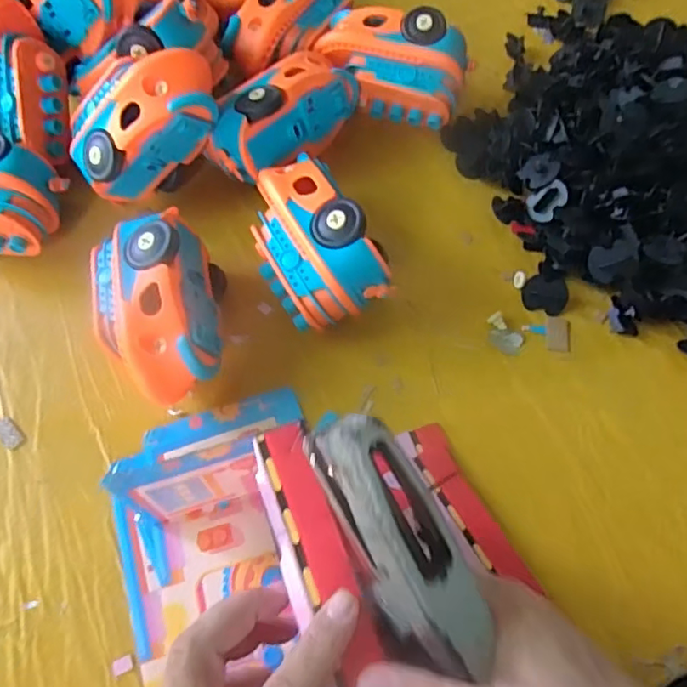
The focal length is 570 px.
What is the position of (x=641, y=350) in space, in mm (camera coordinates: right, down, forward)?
(221, 5, 427)

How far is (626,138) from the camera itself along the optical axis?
1.512 feet

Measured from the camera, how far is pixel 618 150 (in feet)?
1.497

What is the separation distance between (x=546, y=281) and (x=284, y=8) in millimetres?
337

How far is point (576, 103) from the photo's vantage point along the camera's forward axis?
495mm

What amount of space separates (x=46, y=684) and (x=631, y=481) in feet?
1.255

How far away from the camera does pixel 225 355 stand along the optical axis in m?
0.427

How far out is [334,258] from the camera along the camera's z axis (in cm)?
38.5

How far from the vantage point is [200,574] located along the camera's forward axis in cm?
34.7

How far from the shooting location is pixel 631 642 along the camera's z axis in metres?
0.332

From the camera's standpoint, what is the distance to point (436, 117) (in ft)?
1.658

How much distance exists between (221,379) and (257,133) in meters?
0.194

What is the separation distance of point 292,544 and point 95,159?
331mm

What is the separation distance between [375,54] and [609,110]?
20.3 centimetres

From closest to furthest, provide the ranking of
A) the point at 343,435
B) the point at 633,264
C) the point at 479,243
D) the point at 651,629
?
the point at 343,435 < the point at 651,629 < the point at 633,264 < the point at 479,243

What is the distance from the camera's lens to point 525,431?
39.8 cm

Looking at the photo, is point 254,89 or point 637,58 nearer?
point 254,89

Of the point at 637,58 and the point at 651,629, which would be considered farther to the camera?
the point at 637,58

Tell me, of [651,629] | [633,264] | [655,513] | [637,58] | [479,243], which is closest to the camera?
[651,629]

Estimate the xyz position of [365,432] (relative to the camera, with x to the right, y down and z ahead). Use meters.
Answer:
(0.008, 0.032, 0.208)

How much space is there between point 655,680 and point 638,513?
0.095 m

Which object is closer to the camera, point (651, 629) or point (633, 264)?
point (651, 629)

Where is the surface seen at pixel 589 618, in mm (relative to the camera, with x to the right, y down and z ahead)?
(145, 162, 338)
